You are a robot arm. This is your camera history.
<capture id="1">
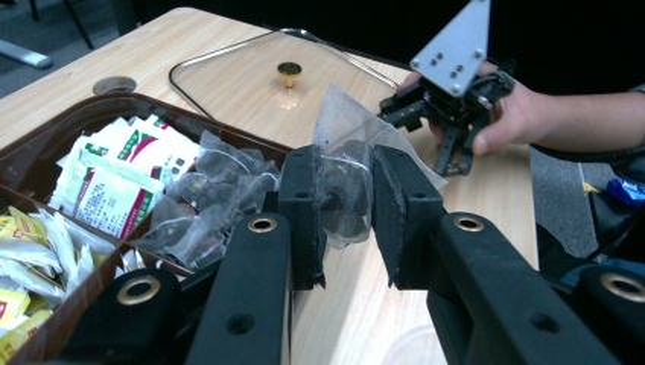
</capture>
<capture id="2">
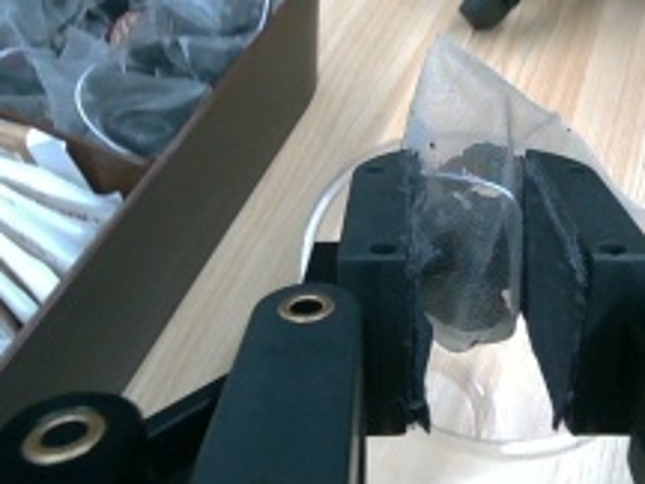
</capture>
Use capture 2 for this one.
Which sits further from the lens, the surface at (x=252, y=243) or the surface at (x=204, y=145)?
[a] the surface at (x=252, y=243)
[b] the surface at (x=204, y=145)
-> [a]
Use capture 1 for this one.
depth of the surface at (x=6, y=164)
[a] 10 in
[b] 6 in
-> [a]
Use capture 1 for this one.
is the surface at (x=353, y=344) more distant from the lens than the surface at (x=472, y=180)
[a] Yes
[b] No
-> [b]
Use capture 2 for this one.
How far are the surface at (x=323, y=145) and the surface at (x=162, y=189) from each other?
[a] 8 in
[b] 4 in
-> [b]
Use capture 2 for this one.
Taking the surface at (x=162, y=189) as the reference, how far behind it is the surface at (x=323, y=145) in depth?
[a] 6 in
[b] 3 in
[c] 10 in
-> [b]
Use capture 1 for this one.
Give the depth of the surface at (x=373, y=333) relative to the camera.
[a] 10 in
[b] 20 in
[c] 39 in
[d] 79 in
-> [a]
